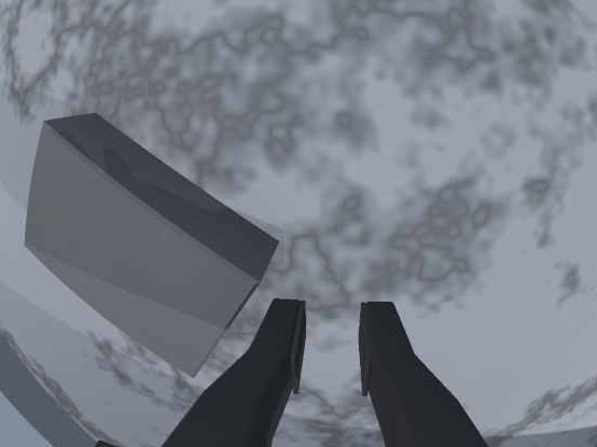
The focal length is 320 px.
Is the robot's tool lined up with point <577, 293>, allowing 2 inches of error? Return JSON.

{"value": false}

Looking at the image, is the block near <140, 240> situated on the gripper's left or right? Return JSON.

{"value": "left"}

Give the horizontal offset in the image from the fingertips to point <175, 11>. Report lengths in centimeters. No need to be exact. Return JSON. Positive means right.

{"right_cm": -5}

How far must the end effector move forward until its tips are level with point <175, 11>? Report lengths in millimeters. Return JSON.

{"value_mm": 22}

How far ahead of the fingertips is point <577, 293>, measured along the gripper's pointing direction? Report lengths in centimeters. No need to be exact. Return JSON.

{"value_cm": 2}

